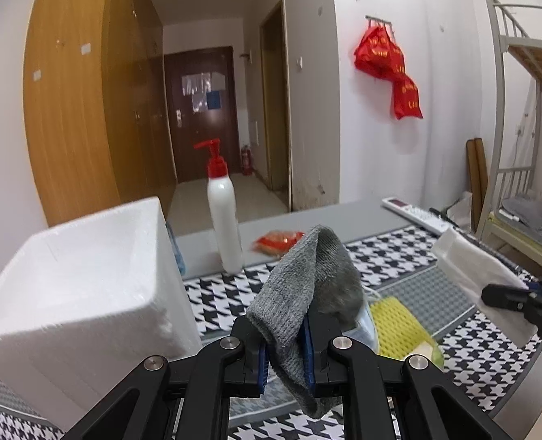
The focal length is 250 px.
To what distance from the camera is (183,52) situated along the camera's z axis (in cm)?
291.9

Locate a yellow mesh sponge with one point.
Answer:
(398, 323)

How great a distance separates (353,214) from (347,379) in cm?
51.1

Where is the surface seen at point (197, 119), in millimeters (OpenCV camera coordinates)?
(-1102, -1494, 3408)

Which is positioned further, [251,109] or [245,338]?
[251,109]

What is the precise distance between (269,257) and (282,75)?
7.788ft

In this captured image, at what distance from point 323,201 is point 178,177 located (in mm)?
2724

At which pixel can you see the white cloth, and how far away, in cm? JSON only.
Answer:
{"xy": [474, 272], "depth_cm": 15.4}

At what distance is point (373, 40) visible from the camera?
1041 mm

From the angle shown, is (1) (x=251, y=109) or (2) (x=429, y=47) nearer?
(2) (x=429, y=47)

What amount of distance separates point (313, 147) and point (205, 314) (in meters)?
1.56

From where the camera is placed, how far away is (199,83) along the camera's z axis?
3.19m

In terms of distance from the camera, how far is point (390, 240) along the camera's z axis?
0.43 meters

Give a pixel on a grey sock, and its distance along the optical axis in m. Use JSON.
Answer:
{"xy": [303, 305], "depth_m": 0.085}

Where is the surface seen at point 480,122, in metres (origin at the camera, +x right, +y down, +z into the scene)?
(1.916, -0.937, 1.565)

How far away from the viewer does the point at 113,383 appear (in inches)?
4.22

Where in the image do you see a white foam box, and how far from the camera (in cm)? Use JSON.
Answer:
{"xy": [80, 288], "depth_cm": 22.2}

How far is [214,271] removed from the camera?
15.46 inches

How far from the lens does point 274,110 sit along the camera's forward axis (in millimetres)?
2575

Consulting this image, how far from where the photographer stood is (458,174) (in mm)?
1707
